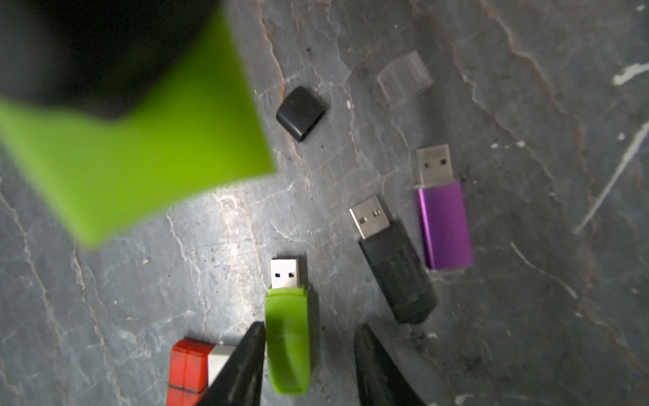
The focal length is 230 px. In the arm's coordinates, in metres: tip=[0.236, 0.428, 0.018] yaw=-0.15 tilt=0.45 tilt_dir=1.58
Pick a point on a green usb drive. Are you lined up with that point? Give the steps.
Green usb drive: pixel (288, 334)
Going straight down, the gripper lands at: (314, 333)
Error right in the image ≈ -0.011 m
Error up in the image ≈ 0.000 m
Image right, in the arm's axes = (cos(yaw), sin(yaw)) = (cos(-0.15), sin(-0.15)) = (0.989, -0.149)
Image up, in the arm's axes = (-sin(yaw), cos(yaw)) = (0.149, 0.989)
Move = error right × image right + error up × image up = -0.011 × (0.989, -0.149) + 0.000 × (0.149, 0.989) = (-0.011, 0.002) m
Goal = tip + move = (0.236, 0.428) + (-0.011, 0.002) = (0.225, 0.430) m
Length of the move = √((-0.011)² + 0.002²) = 0.011 m
Lined up (within 0.02 m)? 0.011 < 0.02, so yes
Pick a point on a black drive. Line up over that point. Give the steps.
Black drive: pixel (393, 260)
Going straight down, the gripper lands at: (314, 333)
Error right in the image ≈ 0.031 m
Error up in the image ≈ 0.029 m
Image right, in the arm's axes = (cos(yaw), sin(yaw)) = (cos(-0.15), sin(-0.15)) = (0.989, -0.149)
Image up, in the arm's axes = (-sin(yaw), cos(yaw)) = (0.149, 0.989)
Move = error right × image right + error up × image up = 0.031 × (0.989, -0.149) + 0.029 × (0.149, 0.989) = (0.035, 0.024) m
Goal = tip + move = (0.236, 0.428) + (0.035, 0.024) = (0.271, 0.452) m
Length of the move = √(0.035² + 0.024²) = 0.042 m
Lined up to begin with (within 0.02 m)? 0.042 ≥ 0.02, so no
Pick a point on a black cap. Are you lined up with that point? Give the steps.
Black cap: pixel (301, 112)
Going straight down, the gripper lands at: (314, 333)
Error right in the image ≈ -0.006 m
Error up in the image ≈ 0.085 m
Image right, in the arm's axes = (cos(yaw), sin(yaw)) = (cos(-0.15), sin(-0.15)) = (0.989, -0.149)
Image up, in the arm's axes = (-sin(yaw), cos(yaw)) = (0.149, 0.989)
Move = error right × image right + error up × image up = -0.006 × (0.989, -0.149) + 0.085 × (0.149, 0.989) = (0.007, 0.085) m
Goal = tip + move = (0.236, 0.428) + (0.007, 0.085) = (0.243, 0.513) m
Length of the move = √(0.007² + 0.085²) = 0.085 m
Lined up (within 0.02 m)? 0.085 ≥ 0.02, so no
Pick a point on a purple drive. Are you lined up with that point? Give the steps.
Purple drive: pixel (444, 225)
Going straight down, the gripper lands at: (314, 333)
Error right in the image ≈ 0.051 m
Error up in the image ≈ 0.043 m
Image right, in the arm's axes = (cos(yaw), sin(yaw)) = (cos(-0.15), sin(-0.15)) = (0.989, -0.149)
Image up, in the arm's axes = (-sin(yaw), cos(yaw)) = (0.149, 0.989)
Move = error right × image right + error up × image up = 0.051 × (0.989, -0.149) + 0.043 × (0.149, 0.989) = (0.057, 0.035) m
Goal = tip + move = (0.236, 0.428) + (0.057, 0.035) = (0.293, 0.463) m
Length of the move = √(0.057² + 0.035²) = 0.067 m
Lined up (within 0.02 m)? 0.067 ≥ 0.02, so no
